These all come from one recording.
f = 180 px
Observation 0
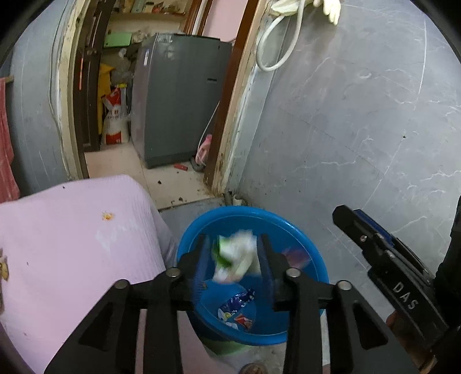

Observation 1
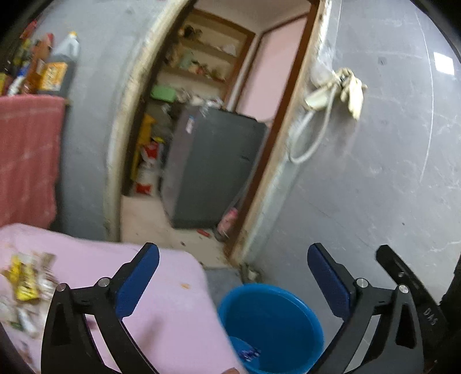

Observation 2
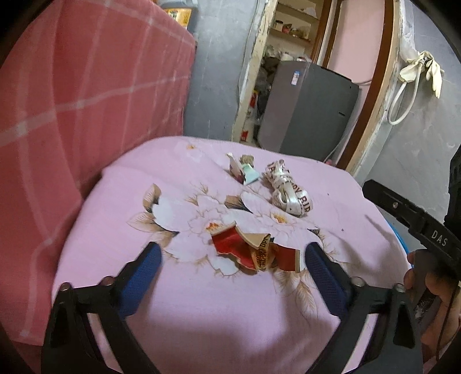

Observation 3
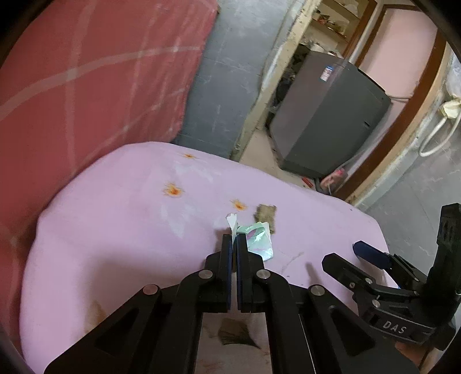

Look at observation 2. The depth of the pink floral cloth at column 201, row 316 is 9.6 cm.
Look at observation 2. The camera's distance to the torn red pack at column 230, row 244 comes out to 14.1 cm.
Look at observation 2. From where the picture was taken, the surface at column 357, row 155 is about 81.4 cm away.
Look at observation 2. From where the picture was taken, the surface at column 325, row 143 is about 115.0 cm away.
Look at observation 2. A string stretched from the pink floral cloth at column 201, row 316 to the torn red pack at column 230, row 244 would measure 6.3 cm.
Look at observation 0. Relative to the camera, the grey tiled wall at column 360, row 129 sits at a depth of 43.0 cm.
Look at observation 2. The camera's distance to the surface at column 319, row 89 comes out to 88.2 cm.
